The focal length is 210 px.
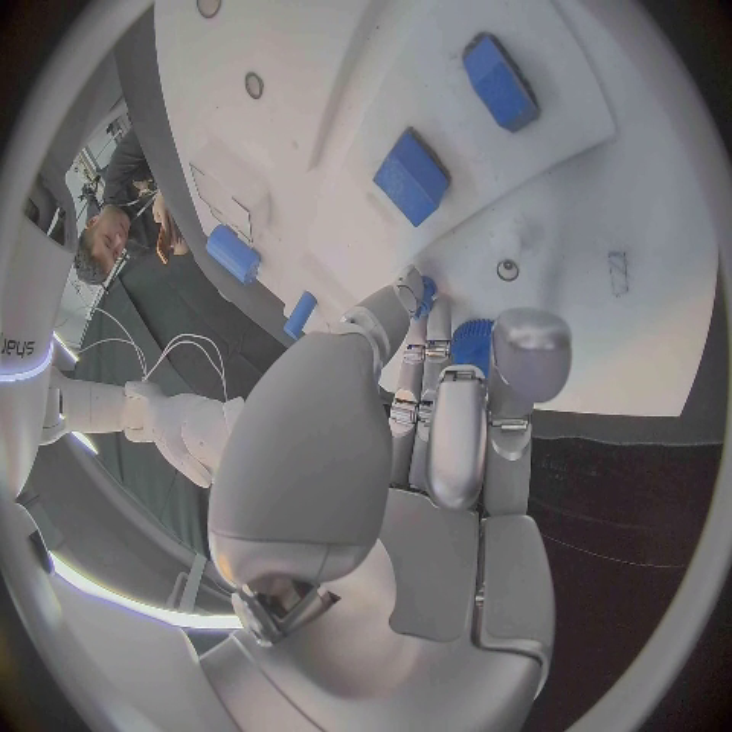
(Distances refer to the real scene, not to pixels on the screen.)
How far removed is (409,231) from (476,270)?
0.123ft

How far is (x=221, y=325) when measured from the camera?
1.074 metres

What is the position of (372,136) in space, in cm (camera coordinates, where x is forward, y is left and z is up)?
(6.3, -0.2, 7.2)

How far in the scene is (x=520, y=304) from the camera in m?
0.091

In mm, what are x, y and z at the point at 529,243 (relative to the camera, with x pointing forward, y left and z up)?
(66, -67, 41)

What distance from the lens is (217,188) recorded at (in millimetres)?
109

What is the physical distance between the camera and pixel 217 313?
1074 mm

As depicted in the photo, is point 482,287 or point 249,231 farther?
point 249,231

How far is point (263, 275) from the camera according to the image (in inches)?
9.99

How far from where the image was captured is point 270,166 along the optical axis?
9.8 centimetres

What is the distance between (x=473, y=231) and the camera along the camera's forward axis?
78mm

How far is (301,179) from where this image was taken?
98 millimetres

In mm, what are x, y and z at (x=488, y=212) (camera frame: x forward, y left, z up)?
(68, -49, 50)

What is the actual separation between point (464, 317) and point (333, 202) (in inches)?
3.84

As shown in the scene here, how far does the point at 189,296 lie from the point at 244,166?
4.640 feet

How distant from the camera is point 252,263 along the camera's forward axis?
0.206 metres

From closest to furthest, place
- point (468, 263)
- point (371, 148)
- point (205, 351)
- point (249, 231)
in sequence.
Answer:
point (371, 148), point (468, 263), point (249, 231), point (205, 351)

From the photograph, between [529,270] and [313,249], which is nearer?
[529,270]

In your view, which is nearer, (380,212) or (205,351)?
(380,212)

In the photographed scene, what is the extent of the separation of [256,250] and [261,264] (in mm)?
26

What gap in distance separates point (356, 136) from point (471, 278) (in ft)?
0.256

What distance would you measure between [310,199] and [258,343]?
1187mm

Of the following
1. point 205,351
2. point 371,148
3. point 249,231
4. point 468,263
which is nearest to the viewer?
point 371,148
